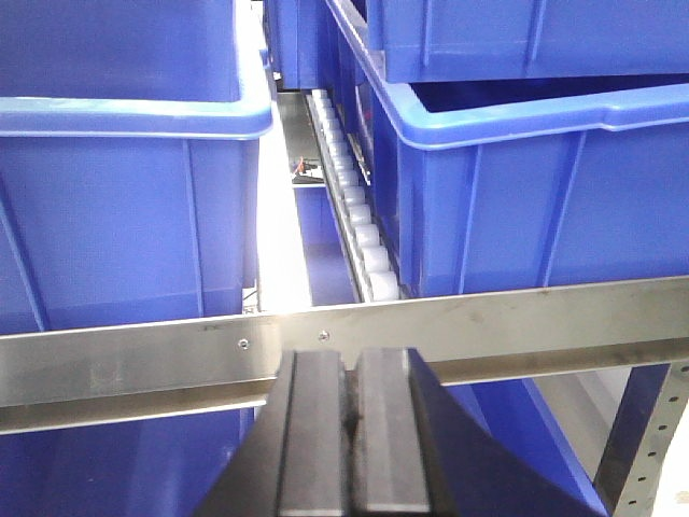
Now find how far the point at (76, 333) is from the point at (214, 123).
A) 17 centimeters B) 31 centimeters C) 10 centimeters D) 57 centimeters

A) 17 centimeters

So how far is the point at (454, 220) from the point at (661, 87)?
A) 32 centimeters B) 15 centimeters C) 7 centimeters

B) 15 centimeters

distance from camera to the point at (214, 123)?
A) 29 centimeters B) 7 centimeters C) 11 centimeters D) 18 centimeters

A) 29 centimeters

Is the point at (661, 87) less than 21 centimeters from the camera?
A) Yes B) No

B) No

